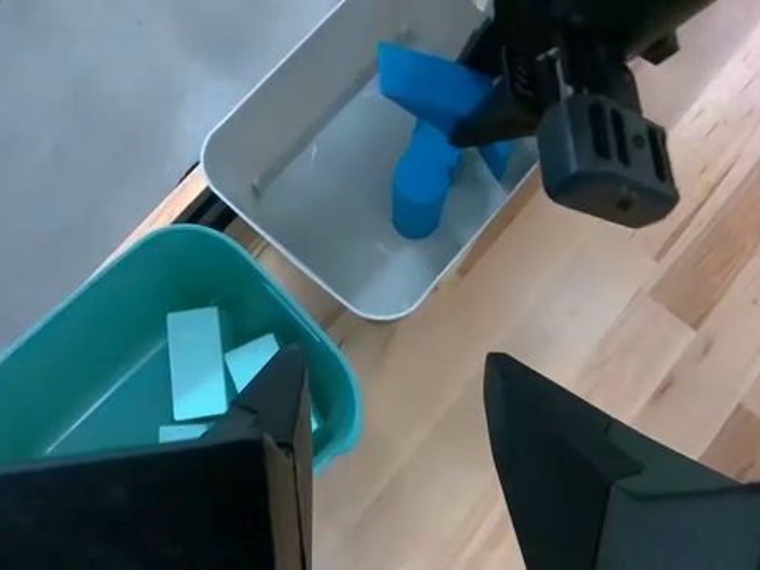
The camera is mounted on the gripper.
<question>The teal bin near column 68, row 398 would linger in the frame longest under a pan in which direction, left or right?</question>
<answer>Left.</answer>
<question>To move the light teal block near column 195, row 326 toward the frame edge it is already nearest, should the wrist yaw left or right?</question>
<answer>Right.</answer>
